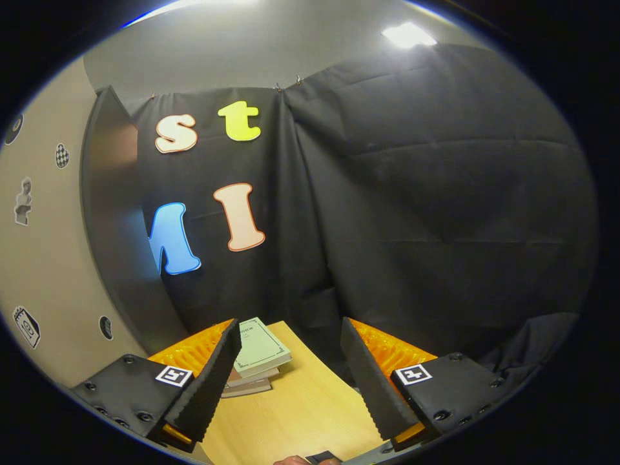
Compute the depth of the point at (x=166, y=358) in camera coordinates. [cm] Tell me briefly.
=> From the lens, the point at (x=166, y=358) is about 6.9 centimetres away.
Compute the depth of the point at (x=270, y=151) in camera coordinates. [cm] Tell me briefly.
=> From the lens, the point at (x=270, y=151) is about 89.5 centimetres away.
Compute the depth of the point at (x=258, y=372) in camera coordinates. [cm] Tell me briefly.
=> From the lens, the point at (x=258, y=372) is about 43.1 centimetres away.
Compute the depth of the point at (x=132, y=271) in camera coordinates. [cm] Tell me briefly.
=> From the lens, the point at (x=132, y=271) is about 31.1 centimetres away.
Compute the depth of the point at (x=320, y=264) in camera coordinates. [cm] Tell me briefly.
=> From the lens, the point at (x=320, y=264) is about 89.9 centimetres away.
